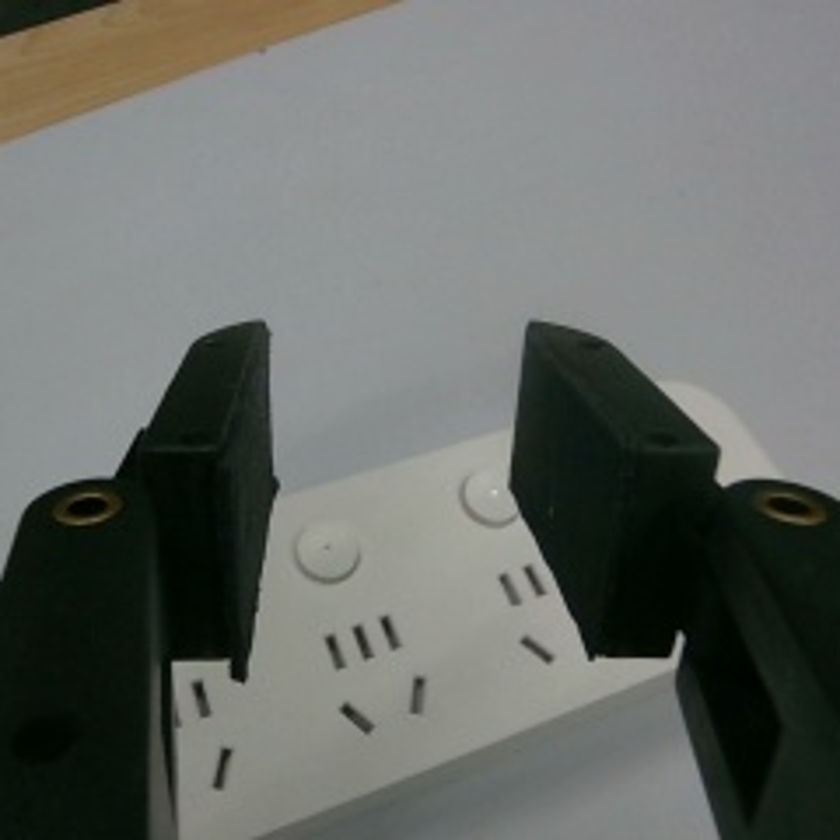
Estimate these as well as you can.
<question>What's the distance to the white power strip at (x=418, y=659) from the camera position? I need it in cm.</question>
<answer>16.2 cm</answer>
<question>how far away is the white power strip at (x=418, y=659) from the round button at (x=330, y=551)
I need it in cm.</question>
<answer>3.0 cm</answer>
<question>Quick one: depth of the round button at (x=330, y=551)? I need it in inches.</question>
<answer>6.8 in</answer>
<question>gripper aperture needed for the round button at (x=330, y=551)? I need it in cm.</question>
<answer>1.4 cm</answer>
